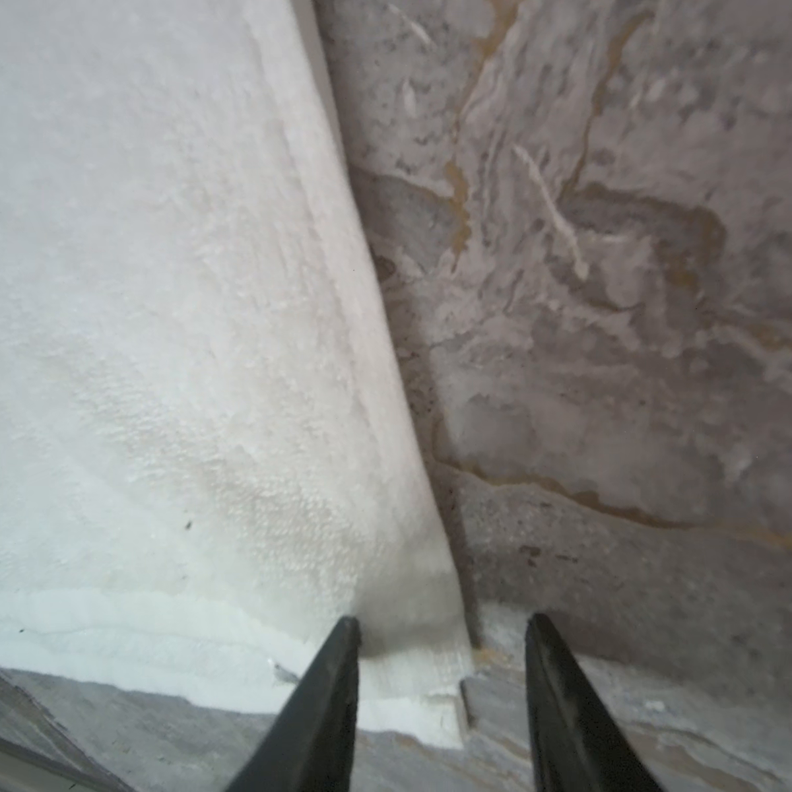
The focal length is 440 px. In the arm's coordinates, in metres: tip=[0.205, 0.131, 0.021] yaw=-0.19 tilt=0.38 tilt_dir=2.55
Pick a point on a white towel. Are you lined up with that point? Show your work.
White towel: pixel (135, 482)
Where the gripper would land: (452, 610)
Error right in the picture ≈ -0.077 m
Error up in the picture ≈ 0.023 m
Picture right, in the arm's axes = (cos(yaw), sin(yaw)) = (cos(-0.19), sin(-0.19)) = (0.982, -0.189)
Picture up, in the arm's axes = (-sin(yaw), cos(yaw)) = (0.189, 0.982)
Move = error right * picture right + error up * picture up = -0.077 * (0.982, -0.189) + 0.023 * (0.189, 0.982) = (-0.071, 0.037) m
Target = tip + move = (0.205, 0.131) + (-0.071, 0.037) = (0.134, 0.168) m
Distance to move = sqrt((-0.071)^2 + 0.037^2) = 0.080 m
Lined up (within 0.02 m)? 0.080 >= 0.02, so no
